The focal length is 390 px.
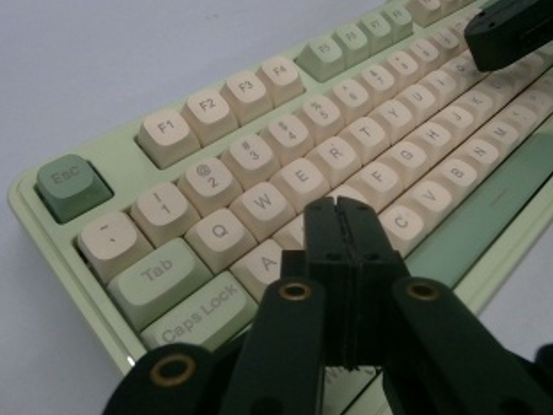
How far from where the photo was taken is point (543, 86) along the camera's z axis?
192 millimetres

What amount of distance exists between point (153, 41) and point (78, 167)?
5.45 inches

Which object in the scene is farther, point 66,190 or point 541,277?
point 541,277

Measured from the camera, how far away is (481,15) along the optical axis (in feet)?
0.582

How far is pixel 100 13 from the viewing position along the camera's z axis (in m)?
0.251

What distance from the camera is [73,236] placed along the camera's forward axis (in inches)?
5.05

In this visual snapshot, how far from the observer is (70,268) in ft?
0.407

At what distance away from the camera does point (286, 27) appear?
0.257 metres

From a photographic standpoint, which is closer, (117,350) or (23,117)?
(117,350)

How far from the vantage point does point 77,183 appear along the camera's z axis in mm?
129

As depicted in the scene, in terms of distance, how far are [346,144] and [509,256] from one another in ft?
0.248

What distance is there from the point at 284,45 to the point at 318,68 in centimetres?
7.7

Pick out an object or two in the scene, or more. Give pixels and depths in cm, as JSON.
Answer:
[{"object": "green Esc key", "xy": [71, 183], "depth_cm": 12.9}]

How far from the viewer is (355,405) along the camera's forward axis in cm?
9.4

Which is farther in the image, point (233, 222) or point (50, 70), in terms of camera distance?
point (50, 70)

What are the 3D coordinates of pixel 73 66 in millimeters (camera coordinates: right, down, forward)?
(-114, -79, 220)

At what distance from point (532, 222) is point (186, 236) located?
135mm

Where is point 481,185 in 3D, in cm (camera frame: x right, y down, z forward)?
(8.6, -0.9, 15.7)
